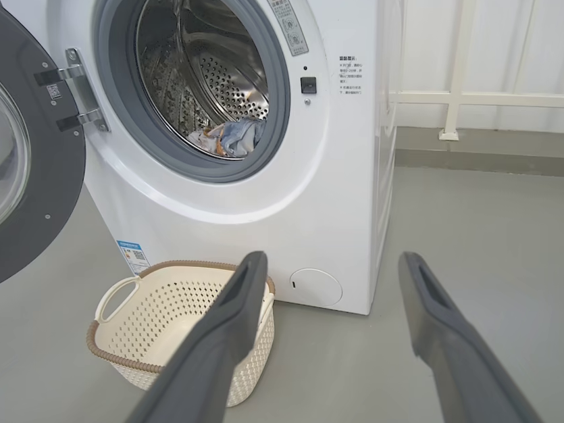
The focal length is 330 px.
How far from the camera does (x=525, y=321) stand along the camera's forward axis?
0.595 meters

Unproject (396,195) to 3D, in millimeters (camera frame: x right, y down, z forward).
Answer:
(368, -51, 1042)

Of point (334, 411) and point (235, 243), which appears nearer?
point (334, 411)

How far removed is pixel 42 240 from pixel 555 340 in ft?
2.980

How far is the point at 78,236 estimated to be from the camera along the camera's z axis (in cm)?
108.3

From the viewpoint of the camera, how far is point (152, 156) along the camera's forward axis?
629mm

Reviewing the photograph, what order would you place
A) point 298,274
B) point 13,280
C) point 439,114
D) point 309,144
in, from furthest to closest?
point 439,114
point 13,280
point 298,274
point 309,144

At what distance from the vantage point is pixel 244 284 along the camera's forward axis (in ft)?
0.260

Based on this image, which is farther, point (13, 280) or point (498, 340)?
point (13, 280)

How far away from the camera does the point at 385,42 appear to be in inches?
16.16

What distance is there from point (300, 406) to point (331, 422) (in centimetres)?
5.6

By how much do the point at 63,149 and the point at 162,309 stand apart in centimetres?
34.6

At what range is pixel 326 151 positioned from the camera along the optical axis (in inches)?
18.73

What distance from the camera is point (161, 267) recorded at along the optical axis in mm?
686

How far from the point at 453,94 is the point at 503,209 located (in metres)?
0.451

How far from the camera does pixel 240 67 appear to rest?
81.4 centimetres

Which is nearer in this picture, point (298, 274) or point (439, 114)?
point (298, 274)

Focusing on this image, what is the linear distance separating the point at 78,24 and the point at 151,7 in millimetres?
115

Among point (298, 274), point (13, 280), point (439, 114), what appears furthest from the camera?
point (439, 114)

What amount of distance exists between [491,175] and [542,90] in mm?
343

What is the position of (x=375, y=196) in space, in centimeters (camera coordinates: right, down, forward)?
(14.6, -2.3, 50.9)

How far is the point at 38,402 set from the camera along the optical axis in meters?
0.630

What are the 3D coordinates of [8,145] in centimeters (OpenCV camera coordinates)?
(-38.9, -9.4, 50.6)
